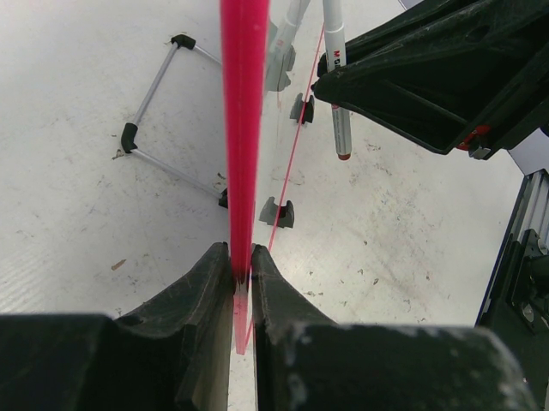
Q: Is the spot at pixel (21, 24) more than 100 millimetres from where the picture was taken? True or false?
A: true
Q: Estimate the distance from the camera to the spot at pixel (400, 203).
A: approx. 497 millimetres
Q: What is the range offset of the spot at pixel (377, 291) behind the spot at pixel (159, 271)?
A: approx. 130 millimetres
Q: Please estimate how far the spot at pixel (21, 24) lies from the spot at pixel (91, 62).
A: approx. 58 millimetres
Q: What's the camera's distance to the spot at pixel (91, 62)?
A: approx. 314 millimetres
